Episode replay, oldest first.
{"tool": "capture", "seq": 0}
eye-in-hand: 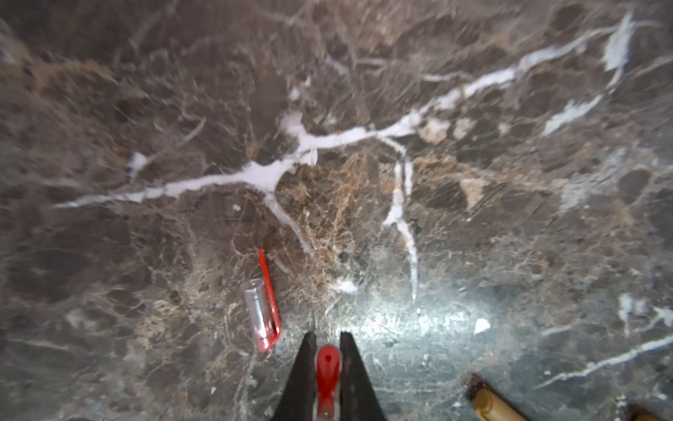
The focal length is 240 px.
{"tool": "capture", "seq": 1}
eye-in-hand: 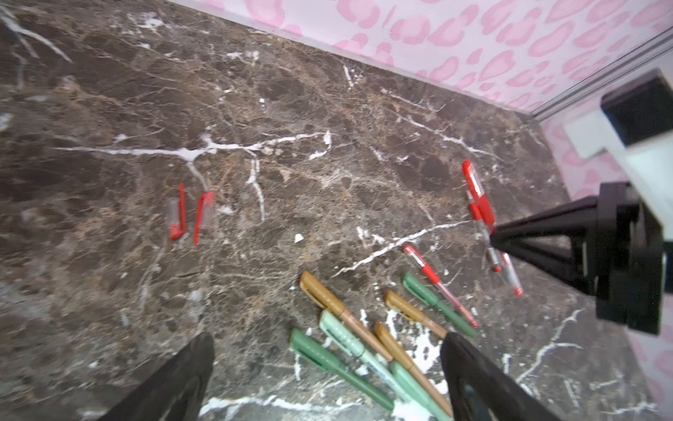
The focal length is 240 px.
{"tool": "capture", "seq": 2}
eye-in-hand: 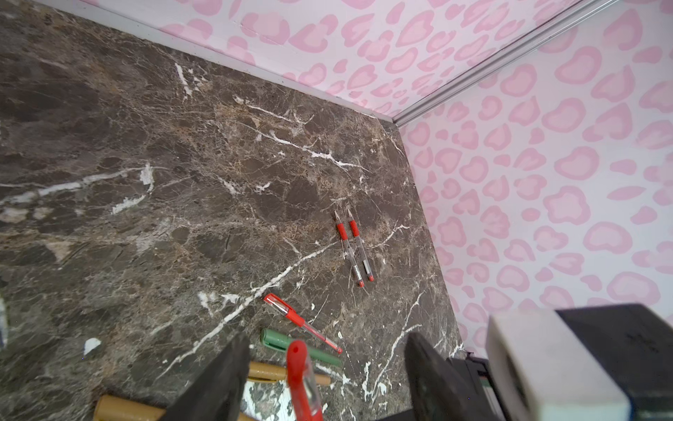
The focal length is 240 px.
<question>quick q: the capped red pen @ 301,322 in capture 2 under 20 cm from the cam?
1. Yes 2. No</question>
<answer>2.</answer>
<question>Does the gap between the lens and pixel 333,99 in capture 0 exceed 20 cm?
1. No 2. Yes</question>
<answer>1.</answer>
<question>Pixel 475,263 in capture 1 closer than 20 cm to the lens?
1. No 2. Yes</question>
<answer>1.</answer>
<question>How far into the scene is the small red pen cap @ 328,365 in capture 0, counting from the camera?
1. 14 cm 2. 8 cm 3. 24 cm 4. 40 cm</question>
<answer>2.</answer>
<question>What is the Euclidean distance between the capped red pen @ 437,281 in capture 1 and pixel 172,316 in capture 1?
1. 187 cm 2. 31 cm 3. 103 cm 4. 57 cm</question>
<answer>2.</answer>
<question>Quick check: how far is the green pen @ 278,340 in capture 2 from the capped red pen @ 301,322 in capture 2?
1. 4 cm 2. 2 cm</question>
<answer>1.</answer>
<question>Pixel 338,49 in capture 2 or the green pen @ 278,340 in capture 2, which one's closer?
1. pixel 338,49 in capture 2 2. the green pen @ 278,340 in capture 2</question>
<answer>2.</answer>
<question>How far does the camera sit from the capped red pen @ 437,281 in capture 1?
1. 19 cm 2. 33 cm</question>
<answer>2.</answer>
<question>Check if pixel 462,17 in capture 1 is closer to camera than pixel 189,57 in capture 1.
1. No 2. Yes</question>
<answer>1.</answer>
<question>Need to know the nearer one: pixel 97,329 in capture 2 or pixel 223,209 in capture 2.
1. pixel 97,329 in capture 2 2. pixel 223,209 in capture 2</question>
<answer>1.</answer>
